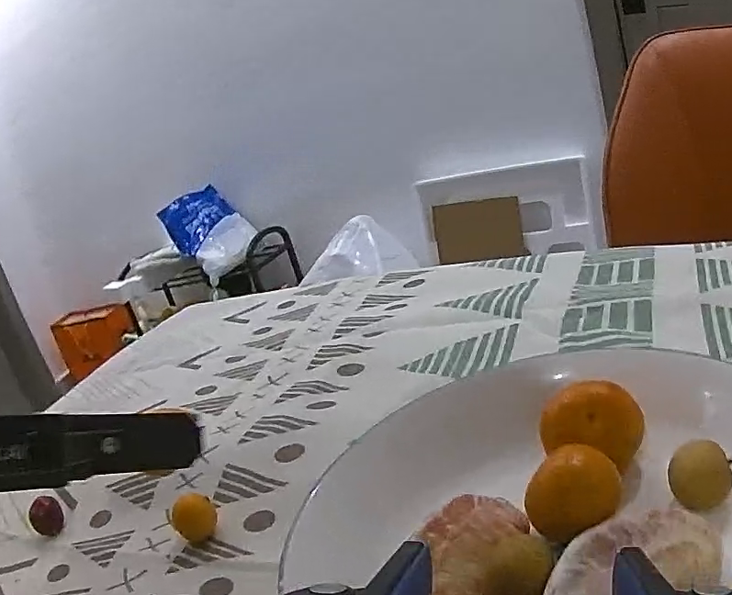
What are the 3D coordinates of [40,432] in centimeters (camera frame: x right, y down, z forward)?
(-8.2, 3.0, 15.5)

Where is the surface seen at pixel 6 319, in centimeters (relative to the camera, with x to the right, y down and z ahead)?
(-154.2, 3.7, 263.3)

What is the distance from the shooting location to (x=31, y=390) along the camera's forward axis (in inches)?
109.46

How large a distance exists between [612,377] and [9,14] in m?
2.771

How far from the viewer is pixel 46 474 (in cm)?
15.6

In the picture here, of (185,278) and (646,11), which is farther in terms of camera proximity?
(185,278)

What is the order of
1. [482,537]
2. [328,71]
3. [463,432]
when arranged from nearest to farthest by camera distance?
[482,537], [463,432], [328,71]

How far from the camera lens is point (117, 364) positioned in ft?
2.090

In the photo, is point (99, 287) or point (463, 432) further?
point (99, 287)

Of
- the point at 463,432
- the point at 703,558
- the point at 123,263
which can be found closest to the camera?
the point at 703,558

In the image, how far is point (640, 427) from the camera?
0.837ft

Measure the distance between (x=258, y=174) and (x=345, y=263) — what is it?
493mm

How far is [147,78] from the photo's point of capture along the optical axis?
6.949ft

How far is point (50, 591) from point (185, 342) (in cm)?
31.6

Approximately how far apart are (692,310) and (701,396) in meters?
0.136

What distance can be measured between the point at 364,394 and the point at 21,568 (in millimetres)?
244

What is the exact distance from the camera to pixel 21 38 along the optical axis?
2.284 metres

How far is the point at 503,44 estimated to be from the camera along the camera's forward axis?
63.47 inches

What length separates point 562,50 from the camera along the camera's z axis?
155.2 centimetres

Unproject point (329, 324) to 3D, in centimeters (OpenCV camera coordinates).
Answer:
(-2.9, 2.0, 53.2)

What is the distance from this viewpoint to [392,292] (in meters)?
0.560

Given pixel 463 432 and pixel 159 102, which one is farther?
pixel 159 102

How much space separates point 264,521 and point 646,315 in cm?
24.8
